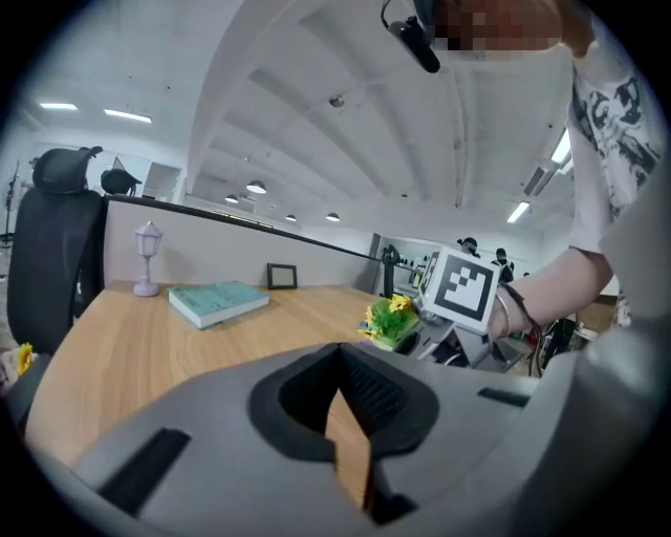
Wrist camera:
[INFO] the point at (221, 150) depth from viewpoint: 3.284 metres.
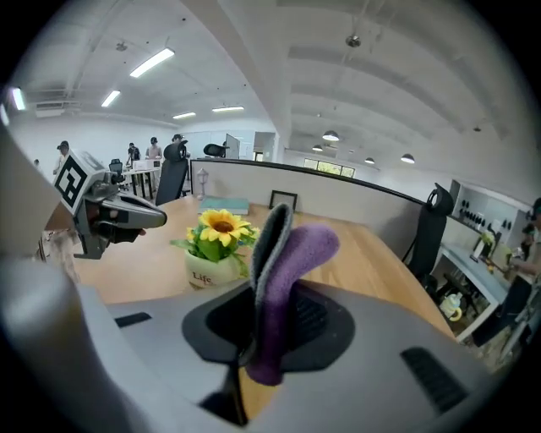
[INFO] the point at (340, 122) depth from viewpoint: 3.904 metres.
